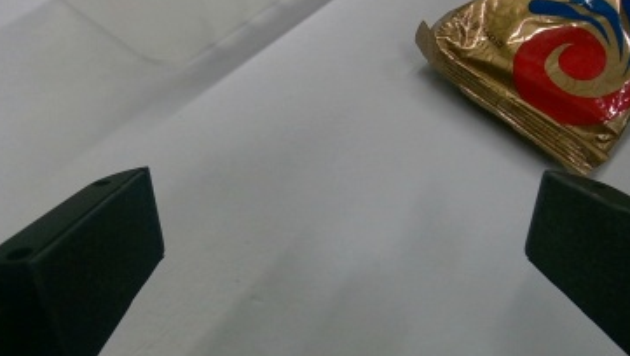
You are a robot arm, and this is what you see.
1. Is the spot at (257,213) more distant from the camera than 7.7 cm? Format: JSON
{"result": true}
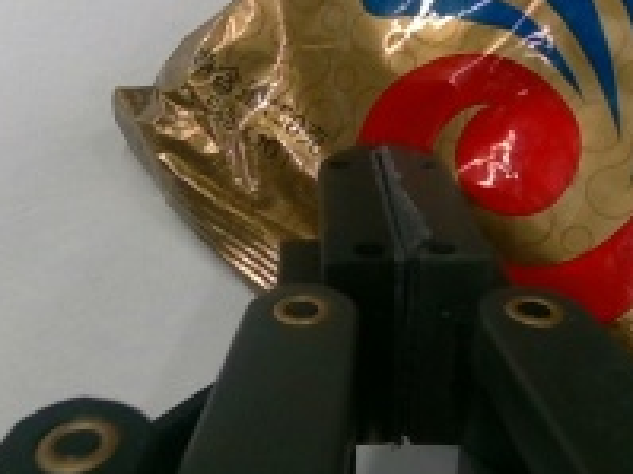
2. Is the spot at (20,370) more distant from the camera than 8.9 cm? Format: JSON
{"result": true}
